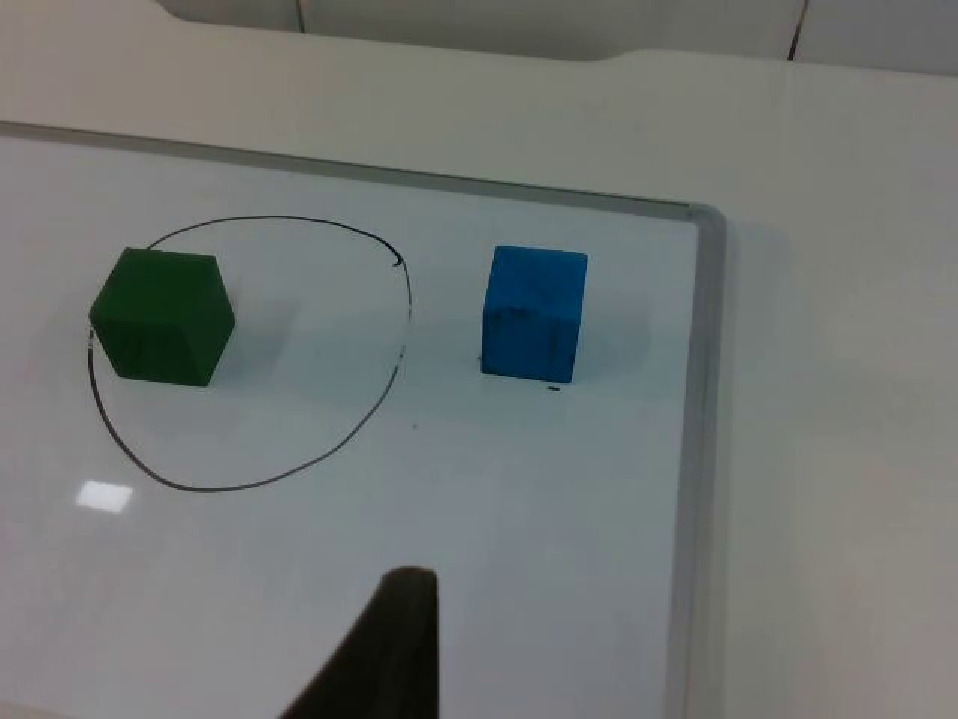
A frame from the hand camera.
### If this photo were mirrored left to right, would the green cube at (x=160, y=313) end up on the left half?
No

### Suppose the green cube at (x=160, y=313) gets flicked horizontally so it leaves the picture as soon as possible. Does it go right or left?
Left

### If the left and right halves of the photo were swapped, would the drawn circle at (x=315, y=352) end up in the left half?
No

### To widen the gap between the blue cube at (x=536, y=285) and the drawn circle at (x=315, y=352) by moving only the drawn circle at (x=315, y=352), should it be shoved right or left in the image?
Left

